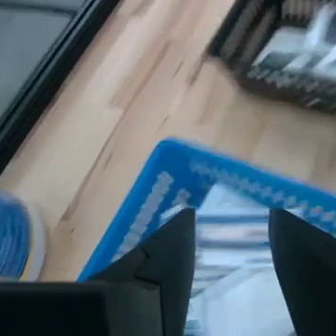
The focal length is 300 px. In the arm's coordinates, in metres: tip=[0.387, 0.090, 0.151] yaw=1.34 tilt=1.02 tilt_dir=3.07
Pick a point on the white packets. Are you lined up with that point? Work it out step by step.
White packets: pixel (227, 229)
Where the gripper would land, going straight down: (260, 290)
Error right in the picture: about -0.015 m
Error up in the picture: about 0.034 m
Picture right, in the arm's axes = (cos(yaw), sin(yaw)) = (cos(1.34), sin(1.34)) = (0.229, 0.973)
Picture up, in the arm's axes = (-sin(yaw), cos(yaw)) = (-0.973, 0.229)
Move = error right * picture right + error up * picture up = -0.015 * (0.229, 0.973) + 0.034 * (-0.973, 0.229) = (-0.037, -0.007) m
Target = tip + move = (0.387, 0.090) + (-0.037, -0.007) = (0.350, 0.083) m
Length of the move = sqrt((-0.037)^2 + (-0.007)^2) = 0.038 m
Lined up (within 0.02 m)? 0.038 >= 0.02, so no
